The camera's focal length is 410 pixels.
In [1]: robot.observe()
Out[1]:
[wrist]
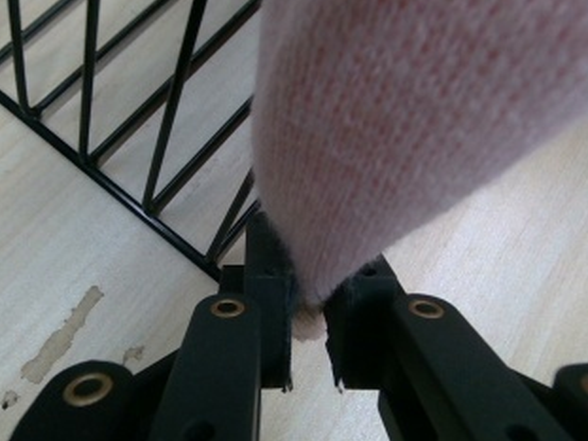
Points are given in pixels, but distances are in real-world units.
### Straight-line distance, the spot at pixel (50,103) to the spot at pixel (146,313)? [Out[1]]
97 millimeters

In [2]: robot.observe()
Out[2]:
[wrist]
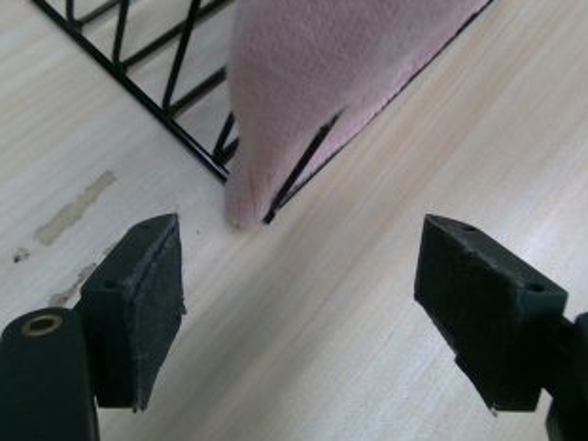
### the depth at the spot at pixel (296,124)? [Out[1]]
67 millimeters

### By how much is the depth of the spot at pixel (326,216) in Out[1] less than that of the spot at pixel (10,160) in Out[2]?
87 millimeters

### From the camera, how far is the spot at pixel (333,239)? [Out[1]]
77 millimeters

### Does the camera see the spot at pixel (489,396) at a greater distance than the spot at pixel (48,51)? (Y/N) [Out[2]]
N

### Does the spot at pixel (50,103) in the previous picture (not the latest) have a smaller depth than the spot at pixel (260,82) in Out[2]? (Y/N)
N

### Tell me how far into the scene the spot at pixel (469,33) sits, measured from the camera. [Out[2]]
222 millimeters

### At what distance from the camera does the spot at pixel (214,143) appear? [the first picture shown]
171 millimeters

